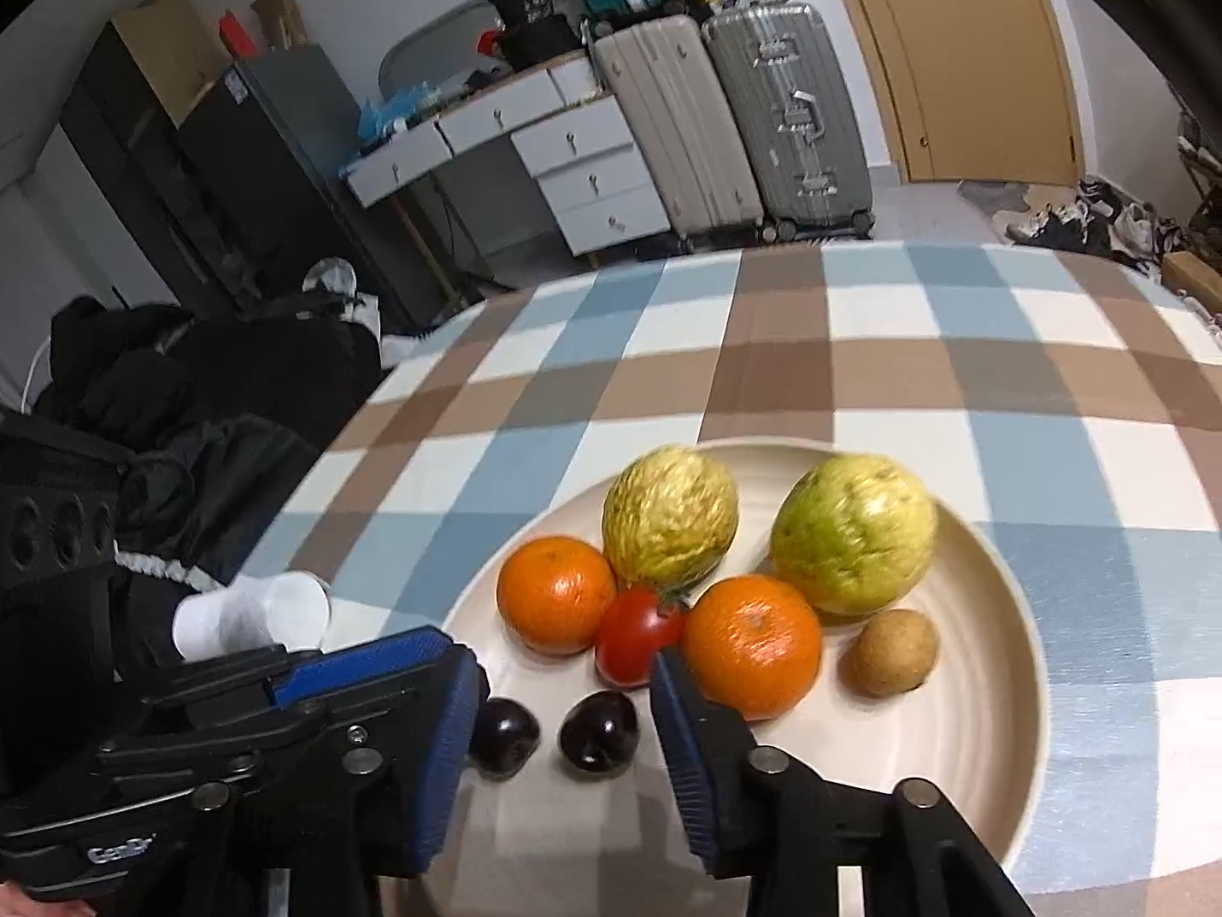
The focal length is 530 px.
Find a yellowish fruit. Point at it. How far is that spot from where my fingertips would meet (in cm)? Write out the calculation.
Where the fingertips would meet: at (567, 680), depth ≈ 12.9 cm
Yellowish fruit: at (668, 523), depth ≈ 16.0 cm
Forward = object depth - fingertip depth = 16.0 - 12.9 = 3.1 cm
Right of the fingertips ≈ 3.1 cm
Down from the fingertips ≈ -4.0 cm
Straight-line distance = √(forward² + right² + down²) = √(3.1² + 3.1² + (-4.0)²) = 5.9 cm
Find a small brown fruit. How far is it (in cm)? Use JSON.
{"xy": [891, 654], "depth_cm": 11.9}
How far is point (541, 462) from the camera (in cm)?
28.0
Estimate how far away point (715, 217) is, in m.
1.33
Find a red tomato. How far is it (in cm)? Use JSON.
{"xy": [640, 623], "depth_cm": 15.6}
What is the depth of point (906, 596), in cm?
14.1
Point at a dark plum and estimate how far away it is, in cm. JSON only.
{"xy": [597, 735], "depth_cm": 14.2}
